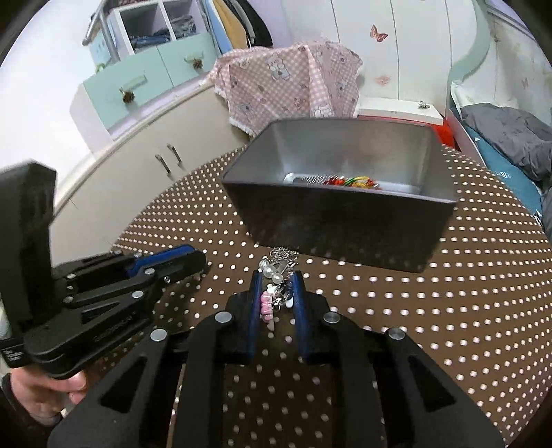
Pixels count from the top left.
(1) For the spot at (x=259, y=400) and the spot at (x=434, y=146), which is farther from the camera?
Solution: The spot at (x=434, y=146) is deeper.
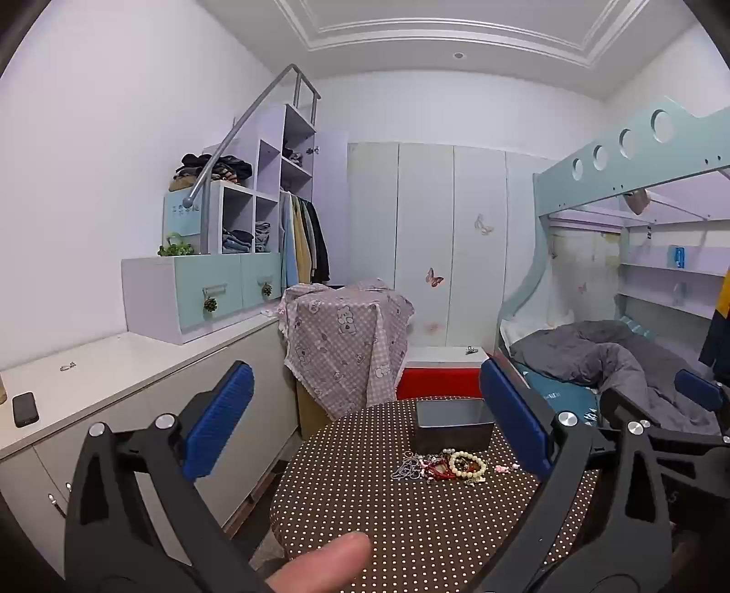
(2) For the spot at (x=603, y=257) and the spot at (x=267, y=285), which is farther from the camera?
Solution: The spot at (x=603, y=257) is deeper.
